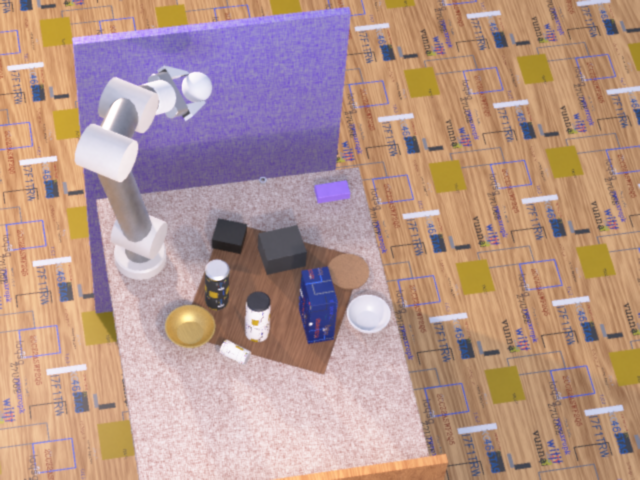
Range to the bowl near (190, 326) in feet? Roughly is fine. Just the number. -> 14
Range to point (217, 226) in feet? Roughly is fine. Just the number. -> 15
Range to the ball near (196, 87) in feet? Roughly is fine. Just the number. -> 14
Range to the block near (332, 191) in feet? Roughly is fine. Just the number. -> 15
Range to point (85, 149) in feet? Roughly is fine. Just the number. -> 13
